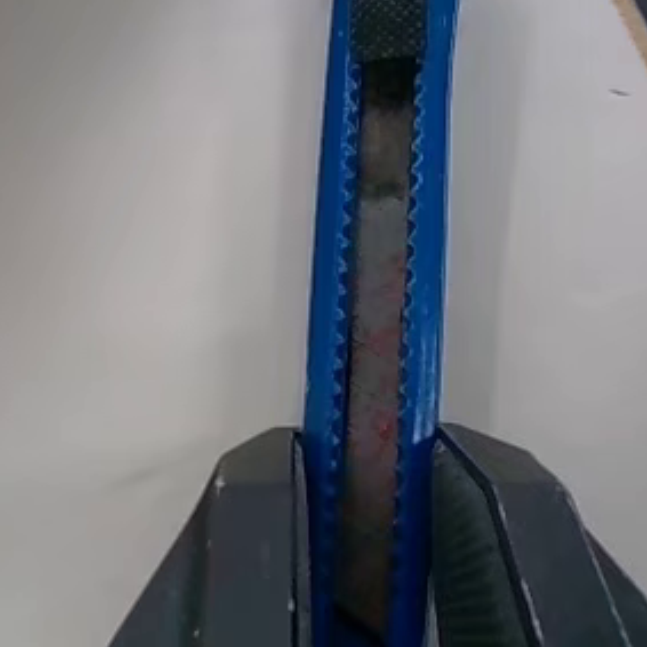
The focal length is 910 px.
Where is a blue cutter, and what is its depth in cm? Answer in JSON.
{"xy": [380, 305], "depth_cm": 10.0}
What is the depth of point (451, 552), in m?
0.086
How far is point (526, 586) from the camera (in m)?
0.068
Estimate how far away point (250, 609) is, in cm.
6.6
